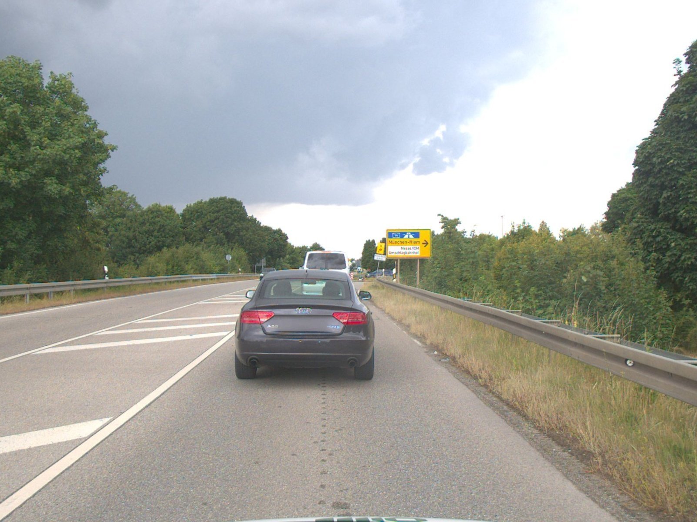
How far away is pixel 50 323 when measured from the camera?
55.6 feet

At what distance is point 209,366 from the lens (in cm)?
1046

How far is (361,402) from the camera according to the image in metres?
7.89

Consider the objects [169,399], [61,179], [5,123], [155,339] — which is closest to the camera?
[169,399]

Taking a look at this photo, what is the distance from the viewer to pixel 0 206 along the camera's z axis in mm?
25839

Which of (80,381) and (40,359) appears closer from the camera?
(80,381)

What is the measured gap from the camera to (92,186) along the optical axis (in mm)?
29874

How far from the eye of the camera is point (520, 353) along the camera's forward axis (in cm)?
971

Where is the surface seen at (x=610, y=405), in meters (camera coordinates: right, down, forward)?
(2.39, 1.26, 6.49)

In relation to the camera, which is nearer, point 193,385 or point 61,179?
point 193,385

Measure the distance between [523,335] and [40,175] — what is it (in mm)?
22364

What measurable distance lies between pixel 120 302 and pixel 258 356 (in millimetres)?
18986

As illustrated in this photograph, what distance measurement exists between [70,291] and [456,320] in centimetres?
1675

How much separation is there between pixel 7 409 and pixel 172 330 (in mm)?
8376

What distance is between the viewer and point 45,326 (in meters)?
16.2

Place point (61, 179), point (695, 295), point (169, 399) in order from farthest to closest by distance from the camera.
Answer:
point (61, 179) > point (695, 295) > point (169, 399)

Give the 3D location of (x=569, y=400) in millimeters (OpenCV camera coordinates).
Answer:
(2088, 1262, 6711)

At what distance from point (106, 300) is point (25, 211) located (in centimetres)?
489

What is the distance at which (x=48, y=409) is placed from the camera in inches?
283

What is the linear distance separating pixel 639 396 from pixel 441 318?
9347 mm

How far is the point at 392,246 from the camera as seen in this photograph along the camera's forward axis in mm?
37696

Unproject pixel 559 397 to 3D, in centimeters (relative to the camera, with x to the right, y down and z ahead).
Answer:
(208, 128, 698)

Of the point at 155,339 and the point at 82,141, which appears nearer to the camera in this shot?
the point at 155,339
